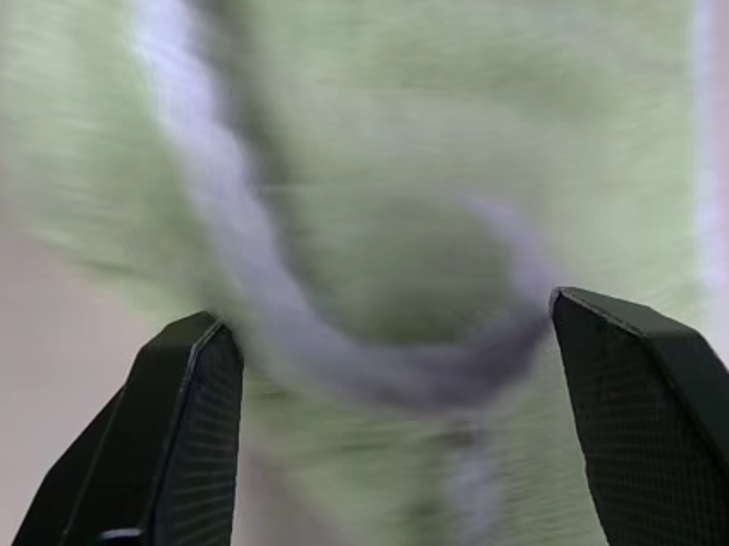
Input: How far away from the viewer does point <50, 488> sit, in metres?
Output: 0.061 metres.
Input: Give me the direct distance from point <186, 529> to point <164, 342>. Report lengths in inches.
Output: 0.9 inches.
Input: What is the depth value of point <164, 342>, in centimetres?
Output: 7.8 centimetres.
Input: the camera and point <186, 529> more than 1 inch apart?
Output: Yes.
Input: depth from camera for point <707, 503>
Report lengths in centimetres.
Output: 6.3 centimetres.
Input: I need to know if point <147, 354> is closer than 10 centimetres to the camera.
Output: Yes.
